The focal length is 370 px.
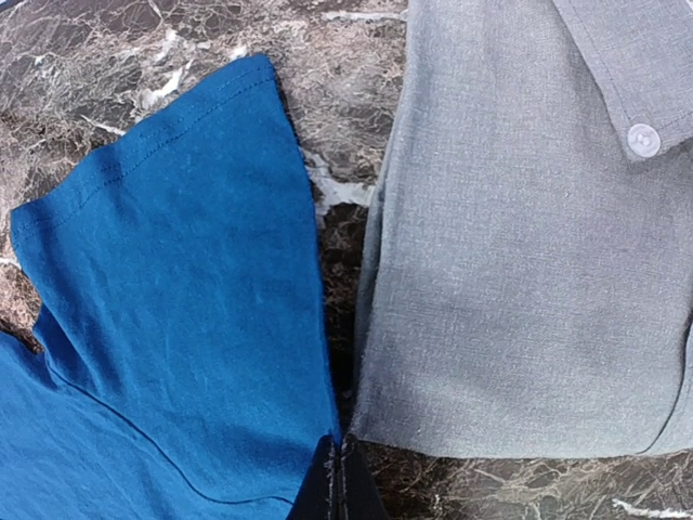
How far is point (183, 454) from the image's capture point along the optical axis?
147 mm

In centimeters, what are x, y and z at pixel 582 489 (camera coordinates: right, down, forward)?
(11.8, 11.0, 12.8)

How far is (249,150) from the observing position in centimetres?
14.1

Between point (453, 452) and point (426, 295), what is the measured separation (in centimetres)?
5.7

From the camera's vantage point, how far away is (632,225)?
0.326ft

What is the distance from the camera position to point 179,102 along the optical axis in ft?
0.478

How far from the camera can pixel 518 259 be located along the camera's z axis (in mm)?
108

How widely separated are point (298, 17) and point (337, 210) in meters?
0.090

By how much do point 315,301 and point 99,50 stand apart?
0.186 m

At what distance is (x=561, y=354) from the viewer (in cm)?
10.4

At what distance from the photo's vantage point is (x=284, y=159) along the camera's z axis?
140 millimetres

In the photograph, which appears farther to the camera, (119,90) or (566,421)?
(119,90)

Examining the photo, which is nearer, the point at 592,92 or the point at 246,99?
the point at 592,92

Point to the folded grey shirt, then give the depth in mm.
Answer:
(520, 249), 108 mm

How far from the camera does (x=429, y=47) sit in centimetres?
11.0

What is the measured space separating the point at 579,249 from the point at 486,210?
35 millimetres

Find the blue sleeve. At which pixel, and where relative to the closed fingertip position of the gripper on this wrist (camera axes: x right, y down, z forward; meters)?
(173, 314), offset (-0.070, -0.029, 0.054)

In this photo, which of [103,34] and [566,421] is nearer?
[566,421]

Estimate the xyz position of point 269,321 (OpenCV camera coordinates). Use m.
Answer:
(-0.026, 0.023, 0.141)
